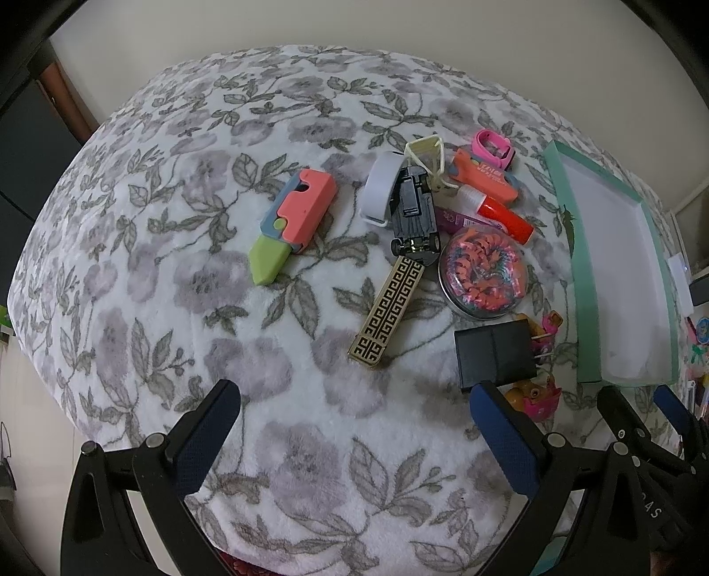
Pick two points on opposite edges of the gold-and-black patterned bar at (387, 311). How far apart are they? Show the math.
True size ≈ 2.0 cm
Opposite edges: (374, 305), (401, 318)
Apparent size = √((401 − 374)² + (318 − 305)²) = 30 px
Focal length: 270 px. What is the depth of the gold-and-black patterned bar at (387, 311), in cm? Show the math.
Distance from the camera = focal length × true size / apparent size = 270 × 2.0 / 30 = 18.0 cm
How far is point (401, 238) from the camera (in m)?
0.201
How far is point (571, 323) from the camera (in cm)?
19.5
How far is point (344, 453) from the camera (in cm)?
16.7
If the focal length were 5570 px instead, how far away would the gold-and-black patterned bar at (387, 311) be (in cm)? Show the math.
Distance from the camera = focal length × true size / apparent size = 5570 × 2.0 / 30 = 371.3 cm
